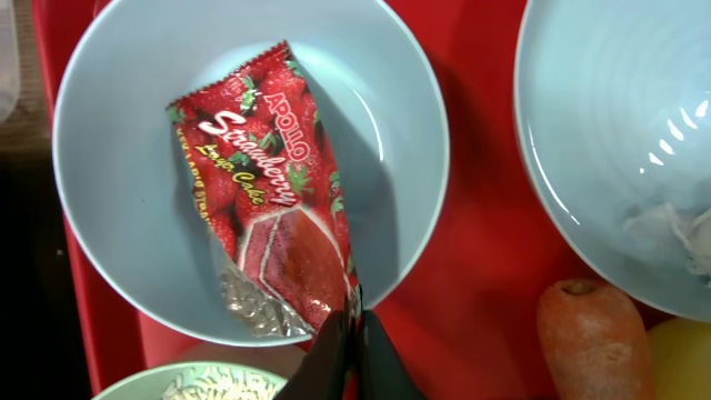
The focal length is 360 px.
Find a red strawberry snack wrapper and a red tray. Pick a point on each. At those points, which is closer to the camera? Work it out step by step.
Red strawberry snack wrapper: at (248, 127), depth: about 13.6 cm
Red tray: at (458, 312), depth: about 16.1 cm
Compare the depths: 13.6 < 16.1
Closer to the camera: red strawberry snack wrapper
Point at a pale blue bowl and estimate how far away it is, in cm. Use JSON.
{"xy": [161, 46], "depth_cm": 12.4}
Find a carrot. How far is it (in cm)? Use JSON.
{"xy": [591, 328], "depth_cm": 12.8}
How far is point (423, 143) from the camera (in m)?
0.12
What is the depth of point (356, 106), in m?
0.15
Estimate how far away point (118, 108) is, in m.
0.12
